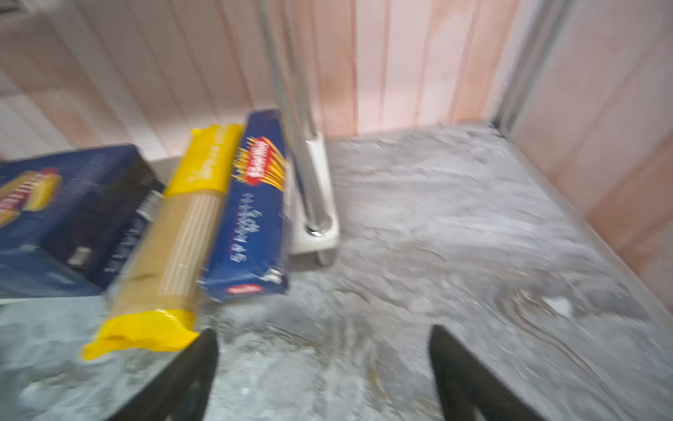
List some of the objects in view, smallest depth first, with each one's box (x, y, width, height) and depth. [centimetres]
yellow spaghetti bag: [82, 125, 161, 235], 18.7 cm
blue pasta box: [199, 110, 91, 191], 19.2 cm
blue pasta box: [0, 145, 164, 154], 21.0 cm

